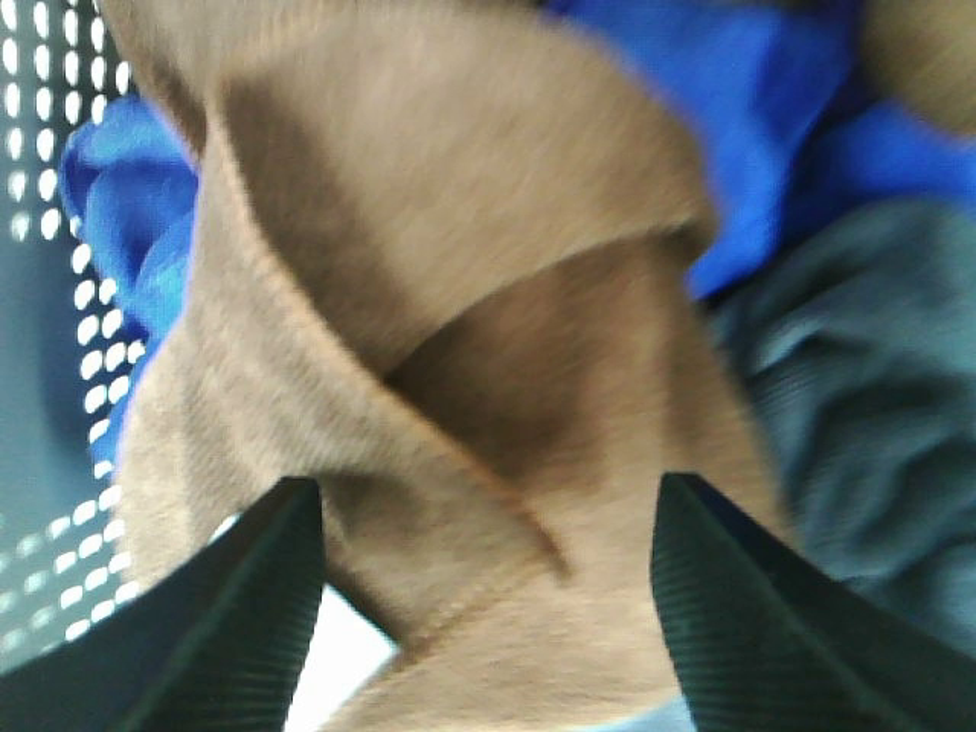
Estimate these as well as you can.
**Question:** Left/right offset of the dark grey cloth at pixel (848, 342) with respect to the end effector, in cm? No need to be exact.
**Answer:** Right 9 centimetres

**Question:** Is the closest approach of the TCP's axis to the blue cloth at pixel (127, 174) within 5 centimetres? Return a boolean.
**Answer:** False

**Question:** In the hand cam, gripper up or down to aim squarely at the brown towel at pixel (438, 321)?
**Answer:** Up

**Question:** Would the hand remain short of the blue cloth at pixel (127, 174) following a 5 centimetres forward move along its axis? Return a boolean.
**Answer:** True

